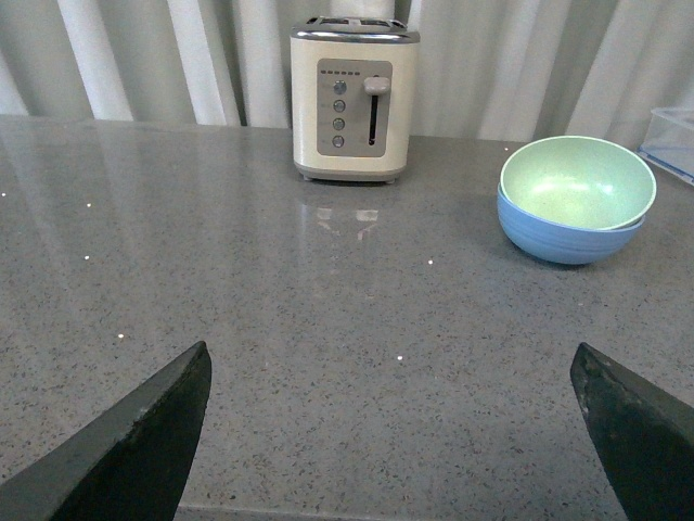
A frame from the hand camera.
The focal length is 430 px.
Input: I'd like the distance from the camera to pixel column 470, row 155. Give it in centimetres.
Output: 72 cm
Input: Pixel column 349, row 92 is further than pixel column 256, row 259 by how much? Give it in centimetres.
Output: 8 cm
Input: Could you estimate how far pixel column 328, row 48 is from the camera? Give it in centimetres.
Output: 48 cm
